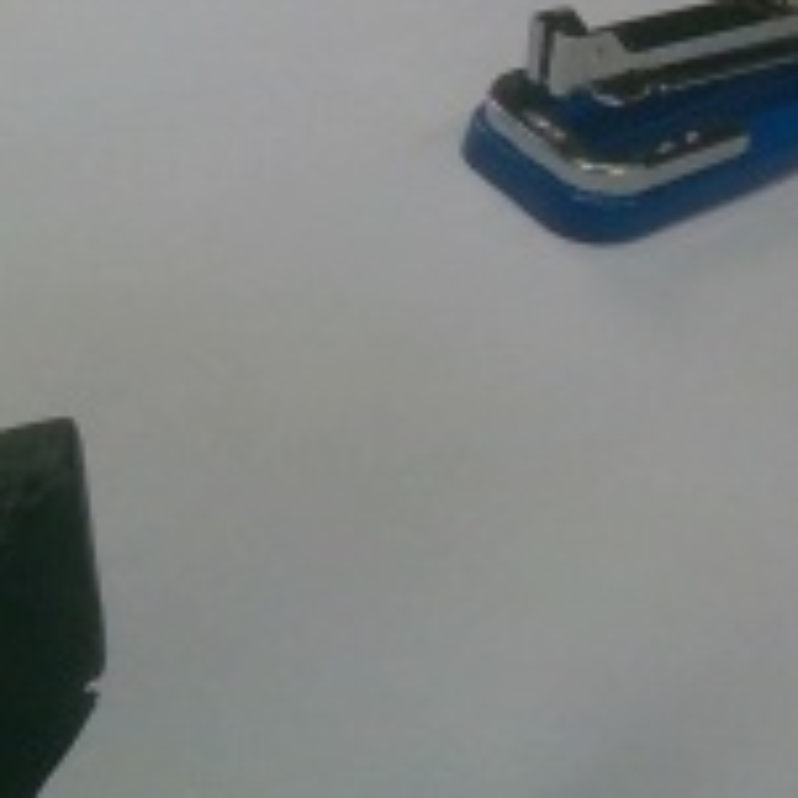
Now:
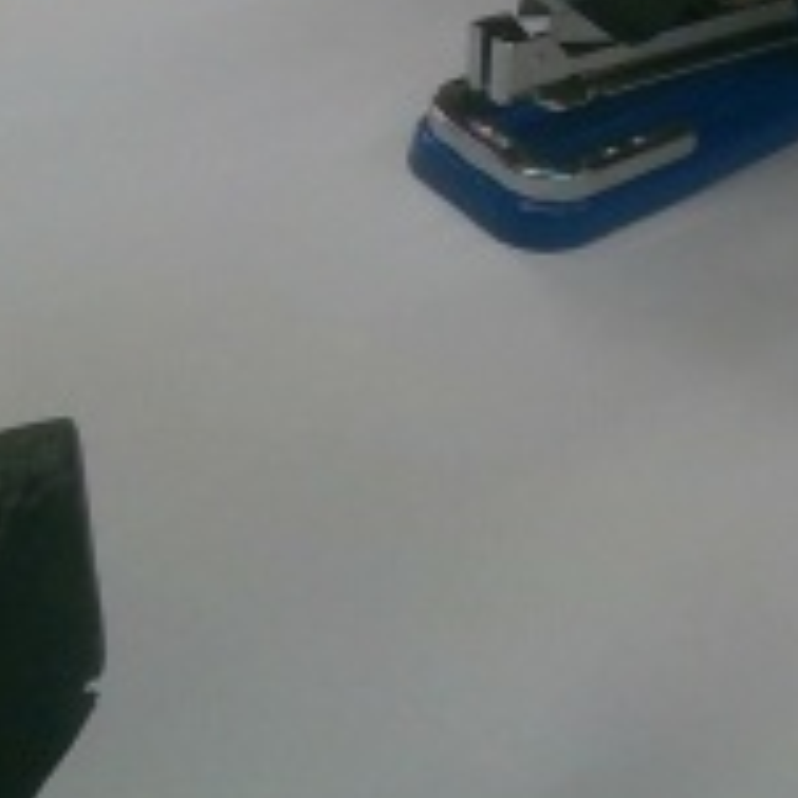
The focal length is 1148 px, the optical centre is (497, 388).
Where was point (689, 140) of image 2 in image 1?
[742, 140]
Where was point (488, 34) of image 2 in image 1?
[550, 27]
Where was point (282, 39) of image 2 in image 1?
[335, 26]
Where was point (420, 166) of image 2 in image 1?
[473, 155]
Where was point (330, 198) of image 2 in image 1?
[381, 184]
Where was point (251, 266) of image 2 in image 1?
[301, 249]
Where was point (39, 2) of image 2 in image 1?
out of view
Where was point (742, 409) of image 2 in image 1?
[789, 409]
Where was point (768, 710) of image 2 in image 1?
out of view
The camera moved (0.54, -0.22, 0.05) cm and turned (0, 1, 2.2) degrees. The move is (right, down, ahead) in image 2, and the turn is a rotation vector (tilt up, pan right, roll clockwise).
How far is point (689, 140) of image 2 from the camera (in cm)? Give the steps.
Same point in image 1: (742, 140)
Lens distortion: small
Without the rotation = (742, 140) rotated by (0, -1, -2.2) degrees = (711, 132)
Disparity in x = 711 - 689 = 22 px
Pixels from centre = 711 - 497 = 214 px
Depth = (focal length * move right - pixels from centre * move ahead) / disparity = (1148 * 0.54 - 214 * 0.05) / 22 = (619.92 - 10.7) / 22 = 609.22 / 22 = 27.7 cm
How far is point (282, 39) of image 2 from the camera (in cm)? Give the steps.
Same point in image 1: (335, 26)
Lens distortion: small
Without the rotation = (335, 26) rotated by (0, -1, -2.2) degrees = (301, 32)
Disparity in x = 301 - 282 = 19 px
Pixels from centre = 301 - 497 = -196 px
Depth = (focal length * move right - pixels from centre * move ahead) / disparity = (1148 * 0.54 - (-196) * 0.05) / 19 = (619.92 - (-9.8)) / 19 = 629.72 / 19 = 33.1 cm
